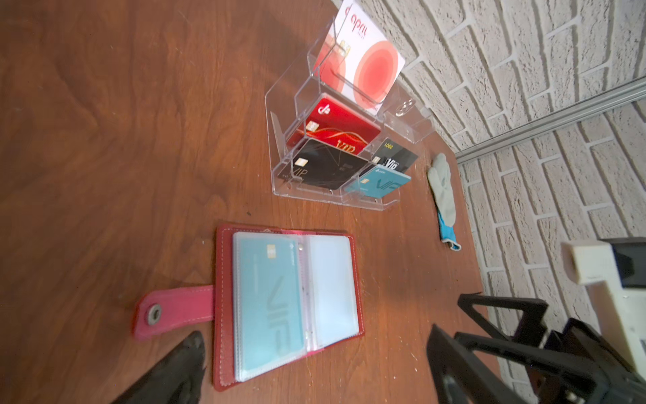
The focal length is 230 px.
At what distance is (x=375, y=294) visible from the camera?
289mm

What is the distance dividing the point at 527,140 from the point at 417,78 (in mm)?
431

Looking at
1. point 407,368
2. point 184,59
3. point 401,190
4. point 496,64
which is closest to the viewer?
point 184,59

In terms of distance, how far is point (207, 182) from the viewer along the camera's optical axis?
17.8cm

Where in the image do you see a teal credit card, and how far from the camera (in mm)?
[269, 307], 177 mm

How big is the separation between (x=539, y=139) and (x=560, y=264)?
34.5 cm

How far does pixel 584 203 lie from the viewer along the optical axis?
569 mm

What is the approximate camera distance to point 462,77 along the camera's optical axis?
556 millimetres

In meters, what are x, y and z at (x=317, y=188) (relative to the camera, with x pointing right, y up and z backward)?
(0.000, 0.024, -0.258)

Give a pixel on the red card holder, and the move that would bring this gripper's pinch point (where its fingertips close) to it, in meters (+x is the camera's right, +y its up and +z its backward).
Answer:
(224, 314), offset (-0.064, -0.017, -0.063)

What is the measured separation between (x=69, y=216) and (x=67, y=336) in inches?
2.27

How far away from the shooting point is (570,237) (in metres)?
0.57

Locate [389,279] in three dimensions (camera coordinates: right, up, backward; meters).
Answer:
(0.100, -0.091, -0.318)

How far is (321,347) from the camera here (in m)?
0.20

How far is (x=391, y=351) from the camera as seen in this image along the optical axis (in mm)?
284

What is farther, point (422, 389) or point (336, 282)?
point (422, 389)

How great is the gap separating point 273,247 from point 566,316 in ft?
2.46

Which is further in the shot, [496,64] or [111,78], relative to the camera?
[496,64]

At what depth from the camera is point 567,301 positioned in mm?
544
